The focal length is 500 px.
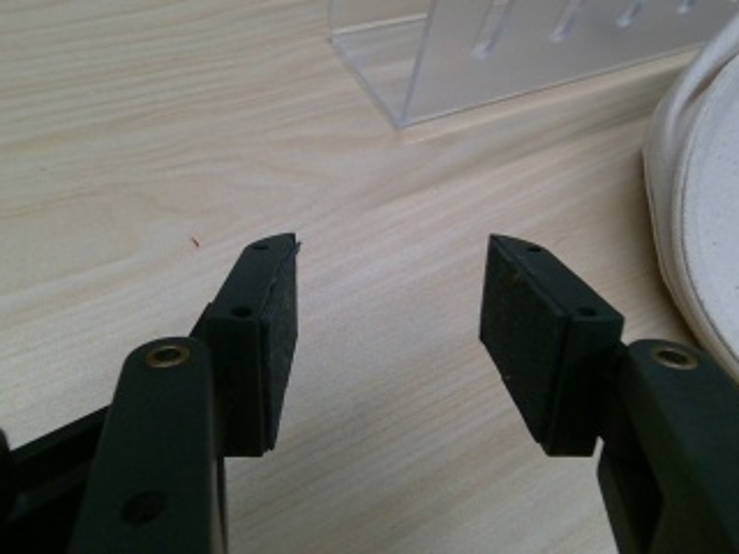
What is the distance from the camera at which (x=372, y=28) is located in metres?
0.23

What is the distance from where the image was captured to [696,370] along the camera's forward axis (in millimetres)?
70

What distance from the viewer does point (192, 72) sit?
19.7cm

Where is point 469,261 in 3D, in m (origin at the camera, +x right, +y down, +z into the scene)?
(0.034, -0.005, 0.169)

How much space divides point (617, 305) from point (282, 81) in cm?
15.2

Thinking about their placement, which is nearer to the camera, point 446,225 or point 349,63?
point 446,225

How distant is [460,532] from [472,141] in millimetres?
142

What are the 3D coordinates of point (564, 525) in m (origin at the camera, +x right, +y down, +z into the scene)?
(0.050, 0.063, 0.128)

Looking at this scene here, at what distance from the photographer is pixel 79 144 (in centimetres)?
16.8

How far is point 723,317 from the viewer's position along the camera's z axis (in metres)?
0.15

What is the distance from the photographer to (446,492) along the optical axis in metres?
0.13

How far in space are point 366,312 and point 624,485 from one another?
9.0cm

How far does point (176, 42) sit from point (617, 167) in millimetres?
190

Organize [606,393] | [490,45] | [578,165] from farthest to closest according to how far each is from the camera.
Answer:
[578,165]
[490,45]
[606,393]

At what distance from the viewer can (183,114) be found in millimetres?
184

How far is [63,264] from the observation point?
0.14 metres

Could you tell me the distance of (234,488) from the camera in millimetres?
120

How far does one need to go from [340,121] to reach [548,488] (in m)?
0.14

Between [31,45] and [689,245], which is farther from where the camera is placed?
[31,45]

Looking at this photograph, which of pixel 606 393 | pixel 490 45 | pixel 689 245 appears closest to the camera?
pixel 606 393

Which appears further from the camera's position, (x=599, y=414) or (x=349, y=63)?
(x=349, y=63)

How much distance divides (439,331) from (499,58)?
0.363ft

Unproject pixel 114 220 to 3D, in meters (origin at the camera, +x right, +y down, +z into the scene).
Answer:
(-0.080, -0.018, 0.154)
